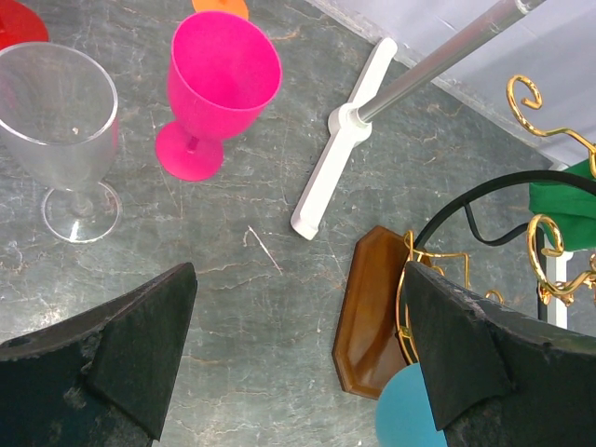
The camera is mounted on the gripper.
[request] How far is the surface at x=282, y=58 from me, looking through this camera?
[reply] The surface at x=282, y=58 sits about 49.8 centimetres away.
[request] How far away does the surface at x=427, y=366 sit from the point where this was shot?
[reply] Close to 12.1 centimetres.
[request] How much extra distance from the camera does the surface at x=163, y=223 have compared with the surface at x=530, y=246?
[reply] Close to 17.0 centimetres.
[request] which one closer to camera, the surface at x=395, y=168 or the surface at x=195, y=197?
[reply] The surface at x=195, y=197, I think.
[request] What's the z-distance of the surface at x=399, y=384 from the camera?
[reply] The camera is 25.4 centimetres from the surface at x=399, y=384.
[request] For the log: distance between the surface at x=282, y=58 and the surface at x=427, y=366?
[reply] It comes to 47.2 centimetres.
